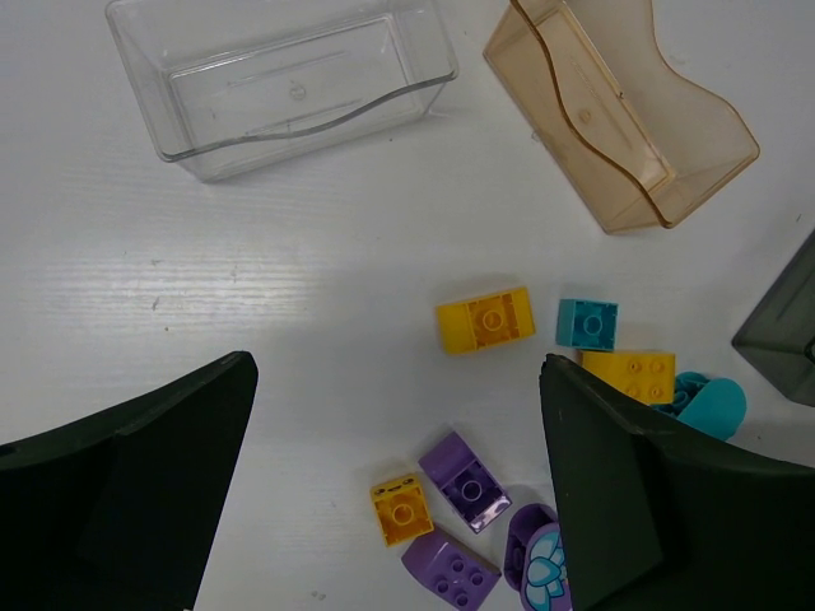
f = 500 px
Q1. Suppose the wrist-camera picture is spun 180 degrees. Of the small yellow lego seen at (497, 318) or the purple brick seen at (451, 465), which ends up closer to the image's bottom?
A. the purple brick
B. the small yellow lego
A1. B

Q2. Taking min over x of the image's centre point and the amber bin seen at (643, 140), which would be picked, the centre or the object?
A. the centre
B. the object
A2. A

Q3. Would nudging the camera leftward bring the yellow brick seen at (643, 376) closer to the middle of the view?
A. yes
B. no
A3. B

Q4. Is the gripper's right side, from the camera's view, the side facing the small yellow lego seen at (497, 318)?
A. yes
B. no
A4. A

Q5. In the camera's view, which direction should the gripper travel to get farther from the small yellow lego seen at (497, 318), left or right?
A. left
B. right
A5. A

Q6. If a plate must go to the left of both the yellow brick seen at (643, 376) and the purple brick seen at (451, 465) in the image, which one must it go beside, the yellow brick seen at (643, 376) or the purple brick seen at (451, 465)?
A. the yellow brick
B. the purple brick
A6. B

